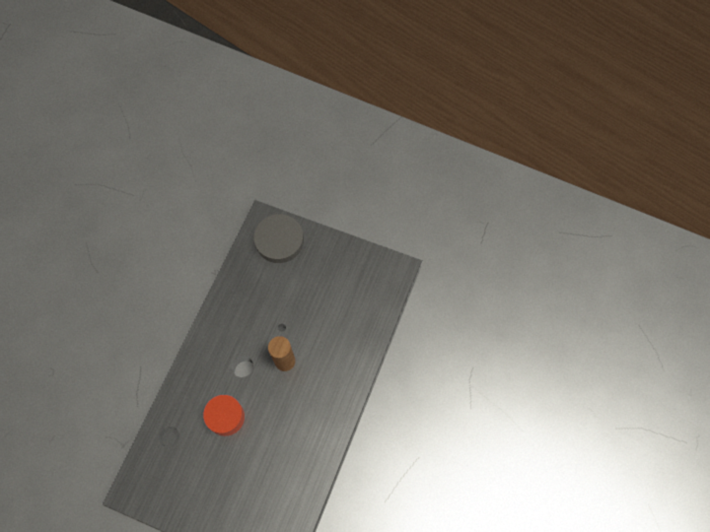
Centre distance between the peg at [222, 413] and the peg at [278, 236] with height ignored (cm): 10.4 cm
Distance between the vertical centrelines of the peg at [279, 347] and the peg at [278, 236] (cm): 7.1 cm
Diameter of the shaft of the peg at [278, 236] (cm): 2.8 cm
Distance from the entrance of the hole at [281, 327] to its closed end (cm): 0.8 cm
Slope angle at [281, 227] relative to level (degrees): 0 degrees
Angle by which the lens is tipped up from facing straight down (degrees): 21 degrees
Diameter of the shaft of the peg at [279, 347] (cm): 1.1 cm
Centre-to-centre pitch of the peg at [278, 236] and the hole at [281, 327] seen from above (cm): 5.2 cm
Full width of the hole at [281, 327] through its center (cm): 0.5 cm
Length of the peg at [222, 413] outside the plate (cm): 1.1 cm
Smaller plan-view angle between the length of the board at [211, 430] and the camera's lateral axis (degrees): 68 degrees
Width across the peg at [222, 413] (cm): 2.0 cm
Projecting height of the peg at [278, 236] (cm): 0.6 cm
